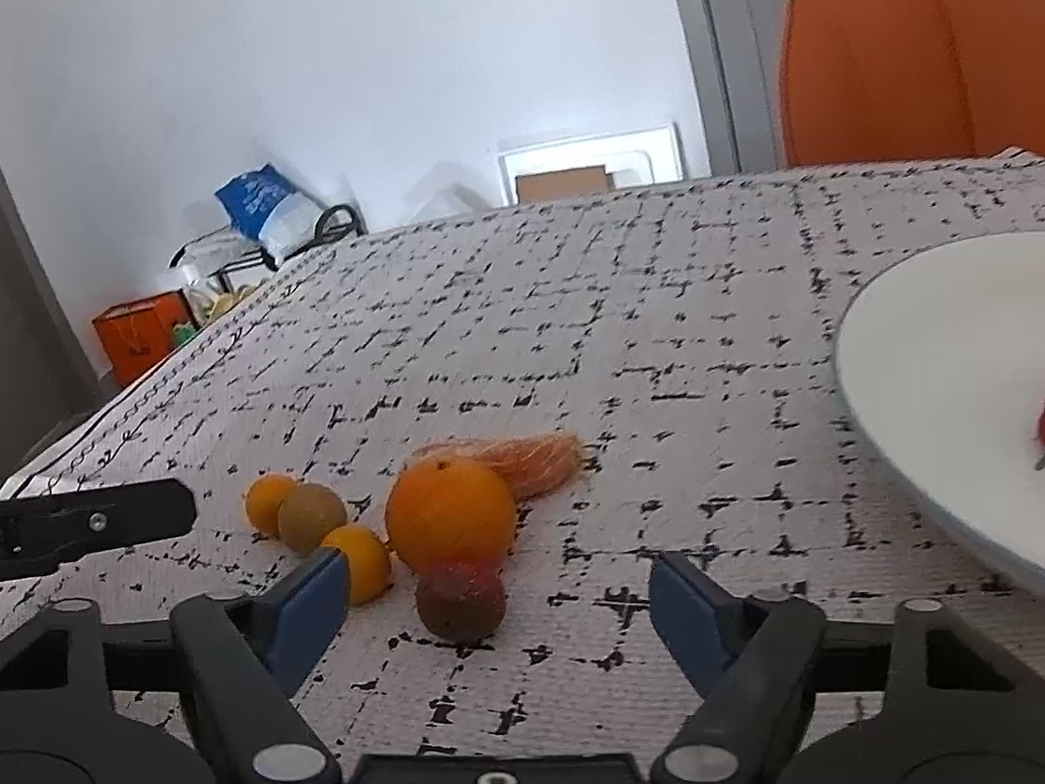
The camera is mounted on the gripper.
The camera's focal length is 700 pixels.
1. Suppose someone at the camera is told the peeled citrus segment at pixel (526, 460) is leftward of the brown fruit at pixel (308, 514). Were they told the truth?
no
2. If the white bowl at pixel (948, 336) were pushed a little toward the right edge of the frame, would it get farther from the centre?
yes
3. Sweeping across the image from its right edge, which of the brown fruit at pixel (308, 514) or the peeled citrus segment at pixel (526, 460) would the gripper draw level with first?
the peeled citrus segment
